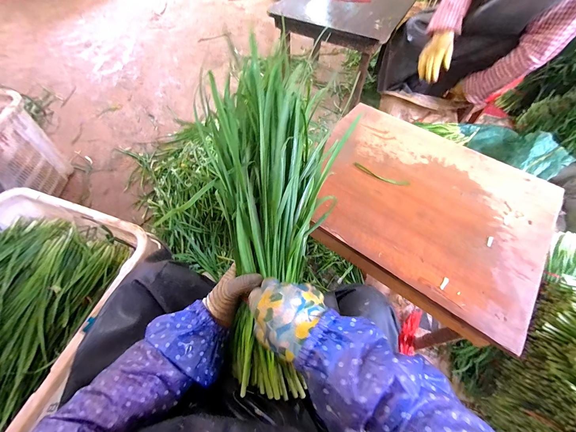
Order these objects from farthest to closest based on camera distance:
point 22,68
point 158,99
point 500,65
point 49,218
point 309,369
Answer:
point 22,68 → point 158,99 → point 500,65 → point 49,218 → point 309,369

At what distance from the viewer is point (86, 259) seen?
2.153 ft

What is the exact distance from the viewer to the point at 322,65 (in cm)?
151.3

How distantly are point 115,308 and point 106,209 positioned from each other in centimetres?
80.4

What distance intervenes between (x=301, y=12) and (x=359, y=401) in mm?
1375

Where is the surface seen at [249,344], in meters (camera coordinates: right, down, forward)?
(-0.055, 0.185, 0.367)

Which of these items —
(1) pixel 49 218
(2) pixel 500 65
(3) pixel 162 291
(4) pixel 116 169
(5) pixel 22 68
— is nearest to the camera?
(3) pixel 162 291

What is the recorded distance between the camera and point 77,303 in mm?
622

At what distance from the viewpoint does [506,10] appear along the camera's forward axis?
31.92 inches

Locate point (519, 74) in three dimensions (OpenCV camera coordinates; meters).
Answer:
(0.799, -0.487, 0.880)

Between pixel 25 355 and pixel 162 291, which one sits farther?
pixel 25 355

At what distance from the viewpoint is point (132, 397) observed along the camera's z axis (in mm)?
296

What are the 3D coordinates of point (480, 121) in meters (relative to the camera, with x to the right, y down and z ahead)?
(0.979, -0.483, 1.300)

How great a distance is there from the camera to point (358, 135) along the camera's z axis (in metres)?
0.720

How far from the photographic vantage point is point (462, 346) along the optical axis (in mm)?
753

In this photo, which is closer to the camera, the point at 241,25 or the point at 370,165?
the point at 370,165

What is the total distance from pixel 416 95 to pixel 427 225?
0.814 meters

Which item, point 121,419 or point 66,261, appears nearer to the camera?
point 121,419

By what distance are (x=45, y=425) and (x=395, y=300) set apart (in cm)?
84.8

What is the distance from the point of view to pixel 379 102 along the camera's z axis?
1207 millimetres

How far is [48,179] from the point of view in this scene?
0.984 metres

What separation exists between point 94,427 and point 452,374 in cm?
85.5

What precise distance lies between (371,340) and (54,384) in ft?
1.848
